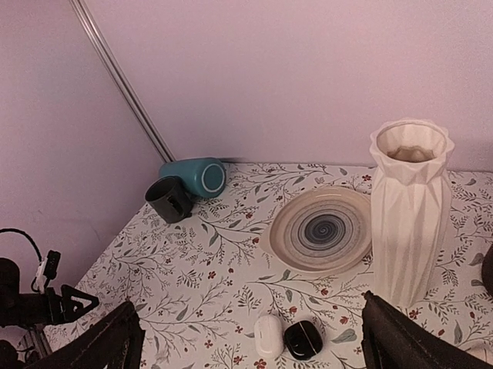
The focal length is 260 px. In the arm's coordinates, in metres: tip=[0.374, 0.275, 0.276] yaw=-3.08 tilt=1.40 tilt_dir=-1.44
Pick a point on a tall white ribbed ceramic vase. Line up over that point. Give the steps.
Tall white ribbed ceramic vase: pixel (411, 150)
Spot straight below the gripper: below the image
Gap right in the image: about 0.135 m
Gap up in the image: about 0.134 m
Image right, in the arm's axes = (cos(yaw), sin(yaw)) = (cos(-3.08), sin(-3.08)) = (-0.998, -0.062)
Image up, in the arm's axes = (-sin(yaw), cos(yaw)) = (0.062, -0.998)
Move = gap right * image right + gap up * image up = 0.135 * (-0.998, -0.062) + 0.134 * (0.062, -0.998) = (-0.126, -0.142) m
Target = tip + move = (0.374, 0.275) + (-0.126, -0.142) = (0.248, 0.133) m
Length of the move = sqrt((-0.126)^2 + (-0.142)^2) = 0.190 m
Already lined up (within 0.02 m)? 0.190 >= 0.02, so no
